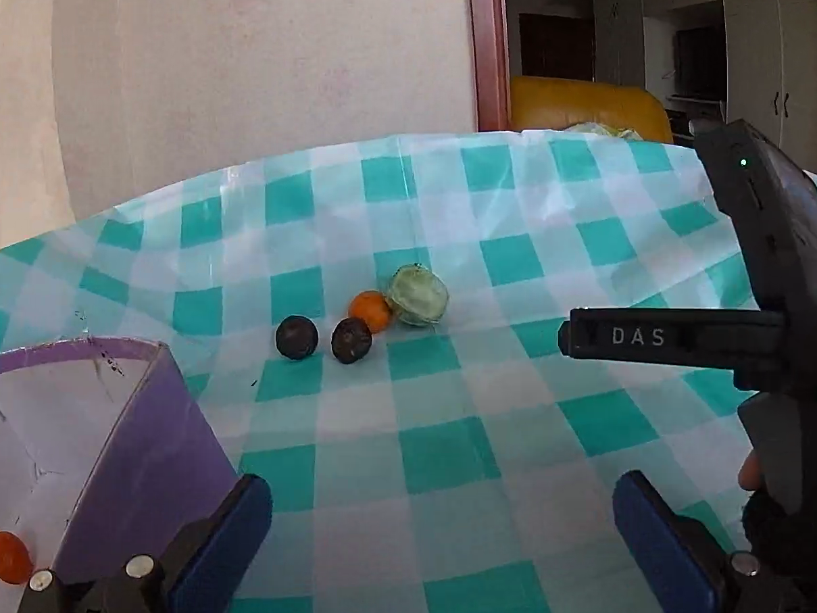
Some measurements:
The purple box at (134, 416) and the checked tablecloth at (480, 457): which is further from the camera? the checked tablecloth
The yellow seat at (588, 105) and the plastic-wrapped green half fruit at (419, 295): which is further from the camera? the yellow seat
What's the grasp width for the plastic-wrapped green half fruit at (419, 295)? 5.6 centimeters
